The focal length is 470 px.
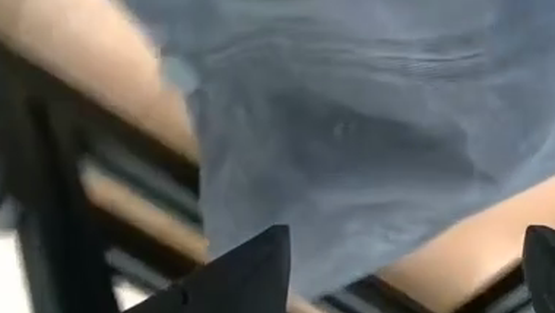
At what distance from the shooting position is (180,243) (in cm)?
23.8

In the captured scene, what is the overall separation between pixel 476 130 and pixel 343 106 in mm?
51

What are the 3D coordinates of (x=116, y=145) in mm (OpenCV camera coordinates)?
(-66, -4, 208)

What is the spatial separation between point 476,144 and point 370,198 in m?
0.047

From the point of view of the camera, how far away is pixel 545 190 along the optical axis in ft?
0.605

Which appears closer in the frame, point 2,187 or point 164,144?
point 2,187

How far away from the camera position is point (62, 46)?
20.3 cm

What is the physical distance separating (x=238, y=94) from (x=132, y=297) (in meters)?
0.130

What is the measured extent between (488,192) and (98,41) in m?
0.167

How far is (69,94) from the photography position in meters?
0.209

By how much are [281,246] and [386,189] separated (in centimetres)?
10.0

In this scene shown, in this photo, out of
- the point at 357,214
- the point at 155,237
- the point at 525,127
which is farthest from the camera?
the point at 155,237

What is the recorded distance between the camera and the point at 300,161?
18.7 centimetres

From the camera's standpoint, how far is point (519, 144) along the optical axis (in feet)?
0.561

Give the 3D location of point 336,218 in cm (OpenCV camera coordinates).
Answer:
(2.5, 2.6, 19.3)

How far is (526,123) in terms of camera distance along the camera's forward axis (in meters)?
0.166

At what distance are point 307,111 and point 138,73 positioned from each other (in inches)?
2.82

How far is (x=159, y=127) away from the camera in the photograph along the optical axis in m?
0.212

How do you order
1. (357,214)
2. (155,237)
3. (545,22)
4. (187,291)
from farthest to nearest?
(155,237)
(357,214)
(545,22)
(187,291)

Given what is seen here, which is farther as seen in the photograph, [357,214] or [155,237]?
[155,237]

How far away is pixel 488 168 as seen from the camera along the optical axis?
17.8 cm

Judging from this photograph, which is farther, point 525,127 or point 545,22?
point 525,127

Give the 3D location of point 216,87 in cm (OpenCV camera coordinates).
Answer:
(-2.3, -2.7, 19.0)
